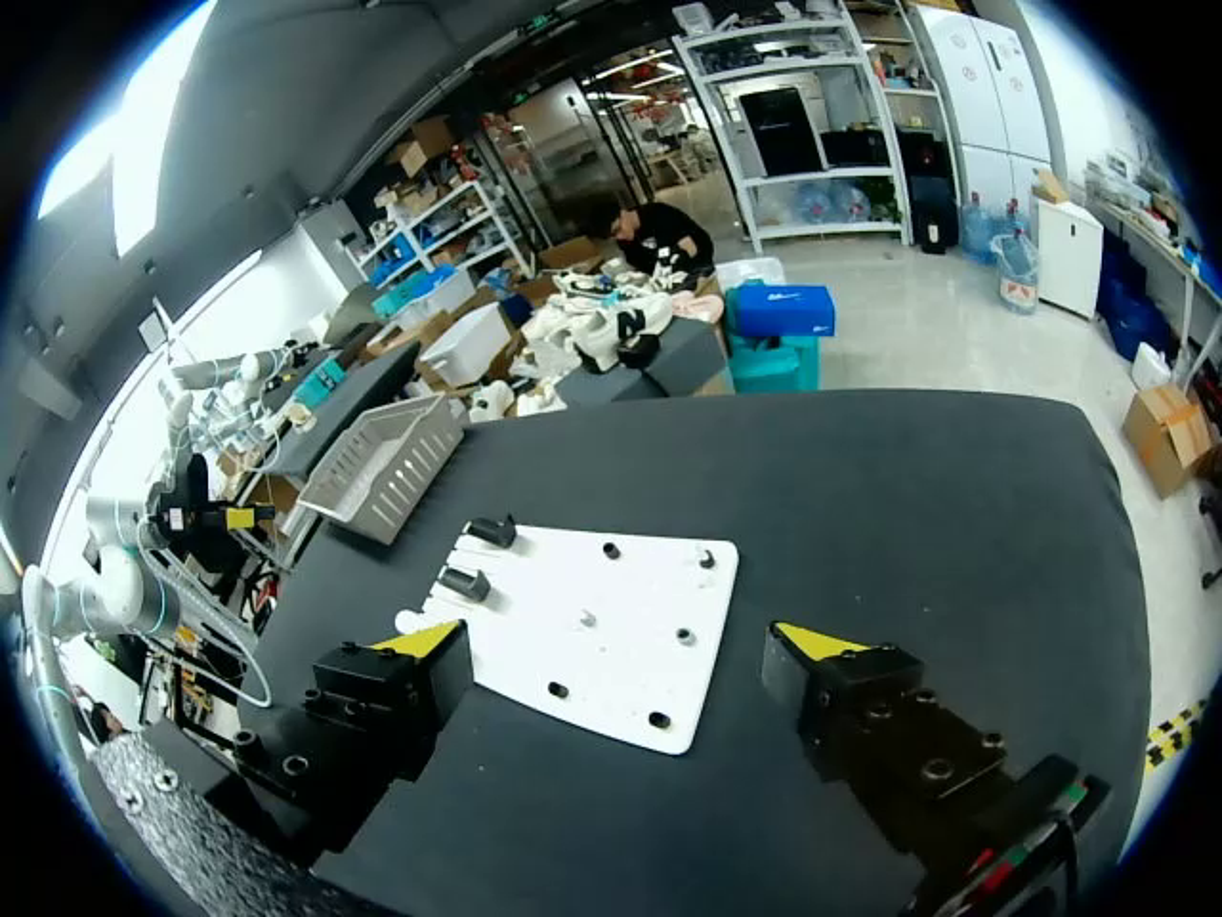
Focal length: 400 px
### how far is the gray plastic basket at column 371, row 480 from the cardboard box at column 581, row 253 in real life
The real-world distance between the cardboard box at column 581, row 253 and the gray plastic basket at column 371, row 480 is approximately 250.6 cm.

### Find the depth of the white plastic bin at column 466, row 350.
The depth of the white plastic bin at column 466, row 350 is 168.5 cm.

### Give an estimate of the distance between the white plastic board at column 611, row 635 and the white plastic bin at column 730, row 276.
From the white plastic board at column 611, row 635 to the white plastic bin at column 730, row 276 it is 150.5 cm.

